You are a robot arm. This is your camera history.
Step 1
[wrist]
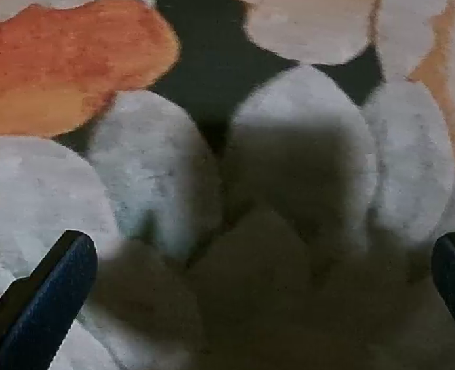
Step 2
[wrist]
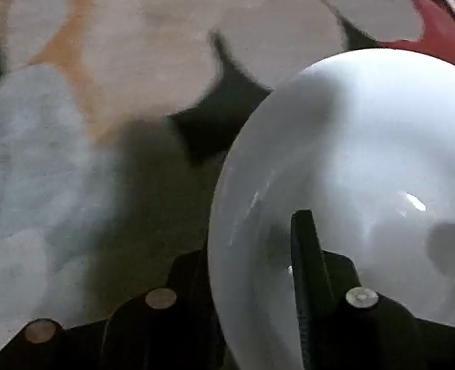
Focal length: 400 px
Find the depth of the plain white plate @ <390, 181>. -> ~13.2 cm.
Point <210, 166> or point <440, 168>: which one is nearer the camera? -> Point <440, 168>.
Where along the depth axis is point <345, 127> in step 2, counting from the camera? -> ~12.5 cm.
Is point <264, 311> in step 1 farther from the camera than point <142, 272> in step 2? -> No.
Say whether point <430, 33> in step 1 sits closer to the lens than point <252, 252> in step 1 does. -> No.
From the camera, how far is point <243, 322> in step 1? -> ~18.4 cm.
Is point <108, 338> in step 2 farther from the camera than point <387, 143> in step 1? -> No.
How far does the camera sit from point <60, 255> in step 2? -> ~20.2 cm.
